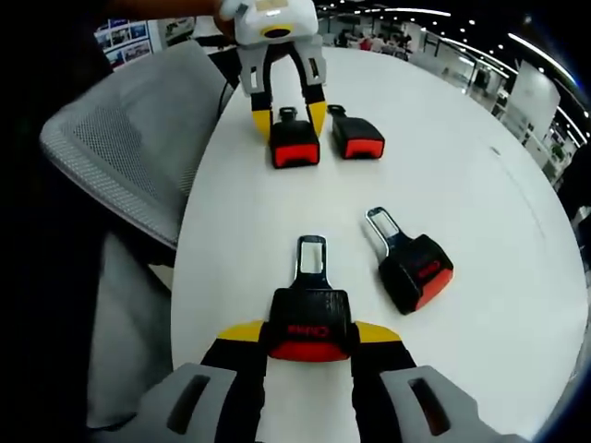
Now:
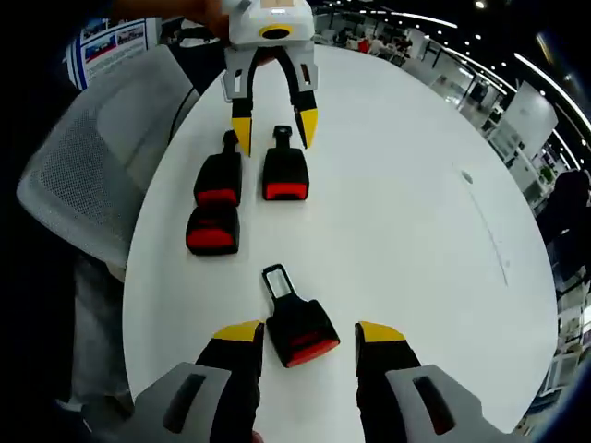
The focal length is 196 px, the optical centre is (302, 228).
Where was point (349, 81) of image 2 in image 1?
[367, 75]
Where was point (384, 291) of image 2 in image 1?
[459, 237]
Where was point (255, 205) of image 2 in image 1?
[329, 168]
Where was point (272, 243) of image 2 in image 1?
[357, 198]
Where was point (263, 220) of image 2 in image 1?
[342, 180]
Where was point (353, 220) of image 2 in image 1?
[417, 179]
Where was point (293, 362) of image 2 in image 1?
[415, 304]
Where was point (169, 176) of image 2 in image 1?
[224, 152]
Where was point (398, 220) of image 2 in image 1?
[450, 180]
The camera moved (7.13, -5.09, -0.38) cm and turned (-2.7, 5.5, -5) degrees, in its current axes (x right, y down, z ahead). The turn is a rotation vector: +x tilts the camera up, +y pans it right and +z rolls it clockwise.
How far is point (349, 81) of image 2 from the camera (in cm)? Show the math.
Same point in image 1: (367, 75)
Lens distortion: too large to triangulate
Estimated depth ≈ 50.2 cm
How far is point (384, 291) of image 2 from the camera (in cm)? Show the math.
Same point in image 1: (459, 237)
Lens distortion: too large to triangulate
Estimated depth ≈ 19.0 cm
